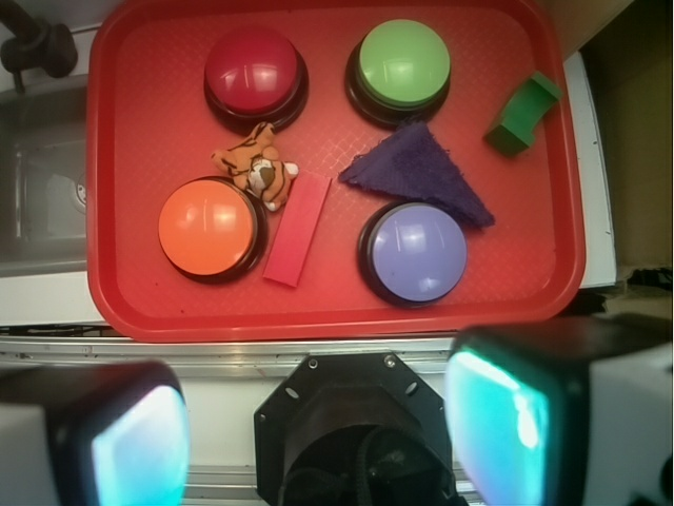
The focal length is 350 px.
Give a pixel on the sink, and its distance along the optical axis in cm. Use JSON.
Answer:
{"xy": [43, 179], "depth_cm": 30.9}

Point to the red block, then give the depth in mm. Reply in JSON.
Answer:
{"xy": [296, 230], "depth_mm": 270}

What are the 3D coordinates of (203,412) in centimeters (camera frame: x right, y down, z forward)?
(-9.4, 12.5, 27.5)

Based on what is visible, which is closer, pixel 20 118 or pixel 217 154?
pixel 217 154

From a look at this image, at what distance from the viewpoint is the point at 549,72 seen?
282 millimetres

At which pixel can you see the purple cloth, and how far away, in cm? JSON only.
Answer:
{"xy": [419, 171], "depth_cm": 27.1}

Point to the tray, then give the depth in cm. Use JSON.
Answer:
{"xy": [116, 275], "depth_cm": 28.0}

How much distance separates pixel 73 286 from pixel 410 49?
1.103 feet

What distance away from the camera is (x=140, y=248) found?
0.921 feet

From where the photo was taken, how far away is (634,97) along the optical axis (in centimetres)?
27.8

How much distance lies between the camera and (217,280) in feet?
0.890

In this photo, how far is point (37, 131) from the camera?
0.306 metres

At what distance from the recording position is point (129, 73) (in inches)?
11.32

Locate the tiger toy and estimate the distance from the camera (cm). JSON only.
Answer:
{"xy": [256, 167], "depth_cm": 25.2}

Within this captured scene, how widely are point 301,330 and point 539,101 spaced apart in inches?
10.66

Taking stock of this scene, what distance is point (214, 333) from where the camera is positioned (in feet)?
0.893

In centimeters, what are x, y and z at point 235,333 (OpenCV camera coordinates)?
(-6.7, 5.9, 27.2)

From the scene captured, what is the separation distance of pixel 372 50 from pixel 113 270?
0.881 ft

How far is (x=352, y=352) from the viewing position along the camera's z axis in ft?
0.889

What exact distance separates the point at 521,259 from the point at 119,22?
0.400 m

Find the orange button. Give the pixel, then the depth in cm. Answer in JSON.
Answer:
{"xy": [206, 228], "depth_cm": 25.1}
